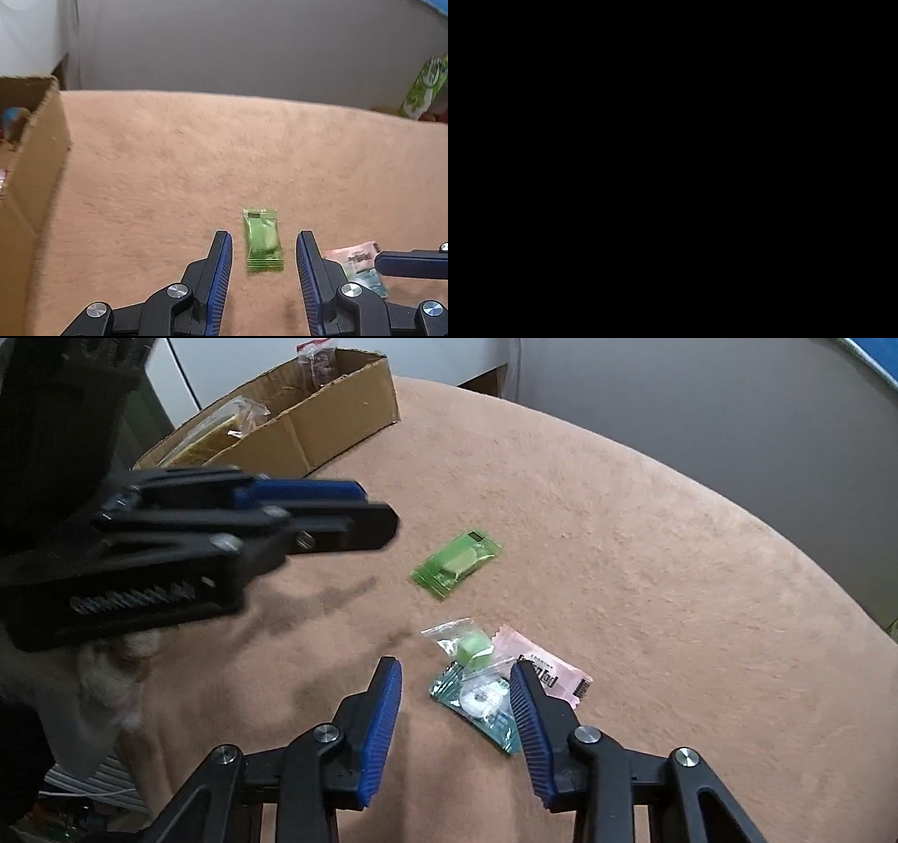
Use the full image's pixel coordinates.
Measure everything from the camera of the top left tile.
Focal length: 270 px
Check whether the width of the green snack packet located at x=263, y=246 is under 4 cm. (Y/N)
=> Y
Please tell me the depth of the tan blanket located at x=224, y=150 as seen from the camera. In centimetres, please.
=> Around 23.2 cm
What distance is the green snack packet located at x=263, y=246 from the camera at (centimetres)?
=> Around 17.5 cm
